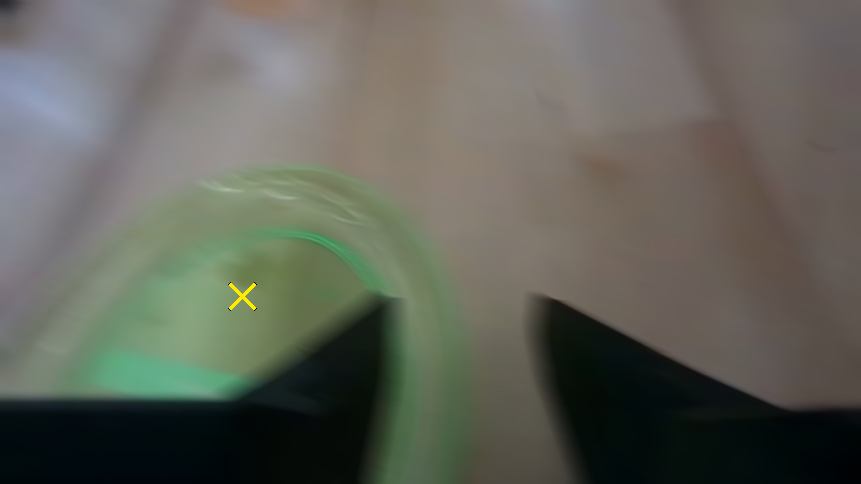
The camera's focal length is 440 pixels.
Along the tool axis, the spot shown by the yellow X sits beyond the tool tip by 3.0cm.
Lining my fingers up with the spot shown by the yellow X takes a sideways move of 7.2cm to the left.
